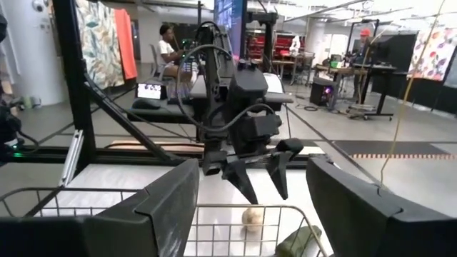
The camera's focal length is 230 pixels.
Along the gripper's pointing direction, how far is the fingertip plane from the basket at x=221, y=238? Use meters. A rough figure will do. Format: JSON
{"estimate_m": 0.25}

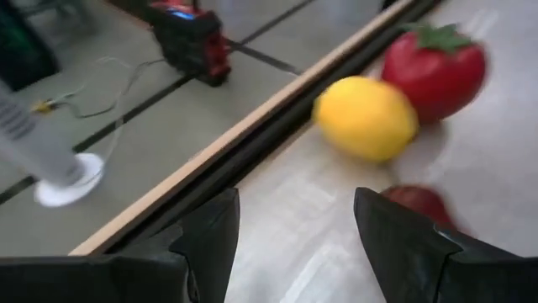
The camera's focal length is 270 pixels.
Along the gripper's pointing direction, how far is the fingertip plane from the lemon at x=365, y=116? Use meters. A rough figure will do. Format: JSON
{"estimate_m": 0.07}

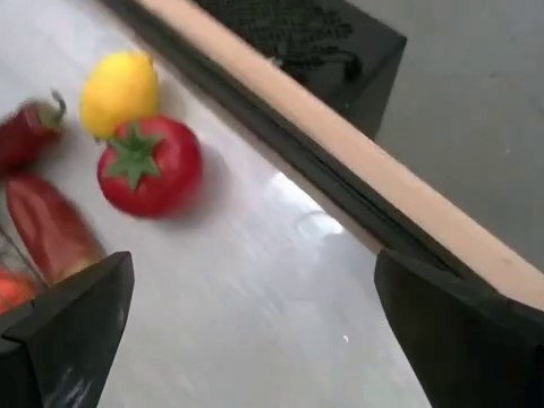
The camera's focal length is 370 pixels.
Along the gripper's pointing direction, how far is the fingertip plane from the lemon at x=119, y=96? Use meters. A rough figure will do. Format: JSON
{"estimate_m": 0.16}

